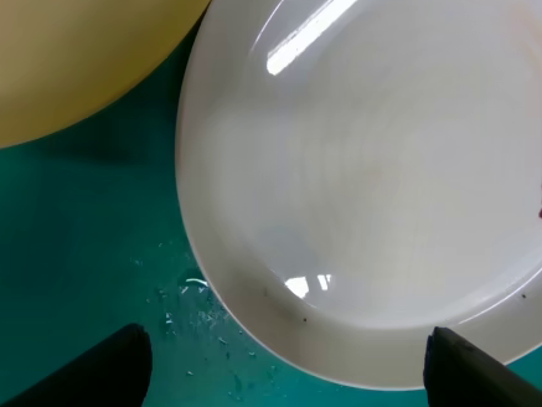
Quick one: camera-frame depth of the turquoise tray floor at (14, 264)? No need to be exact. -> The picture puts the turquoise tray floor at (14, 264) at a depth of 143 millimetres.
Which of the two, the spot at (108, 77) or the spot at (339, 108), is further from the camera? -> Of the spot at (108, 77) and the spot at (339, 108), the more distant from the viewpoint is the spot at (339, 108).
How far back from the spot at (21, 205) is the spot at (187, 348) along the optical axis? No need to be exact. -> With the spot at (21, 205) set to zero depth, the spot at (187, 348) sits at 26 millimetres.
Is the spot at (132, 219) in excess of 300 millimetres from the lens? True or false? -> false
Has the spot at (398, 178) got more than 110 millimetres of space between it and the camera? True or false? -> true
